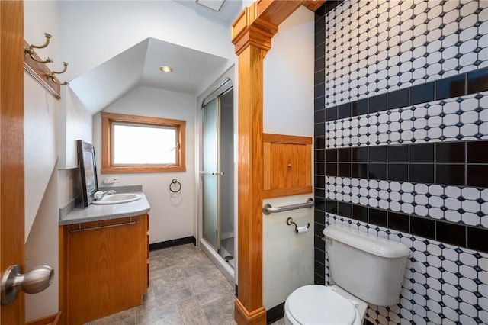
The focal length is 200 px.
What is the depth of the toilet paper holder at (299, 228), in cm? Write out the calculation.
Endpoints: (285, 221), (309, 228)
Real span ~ 19.0 cm
Span in the image = sqrt((309 - 285)**2 + (228 - 221)**2) = 25 px
Depth = focal length * real span / span in the image = 200 * 19.0 / 25 = 152.0 cm
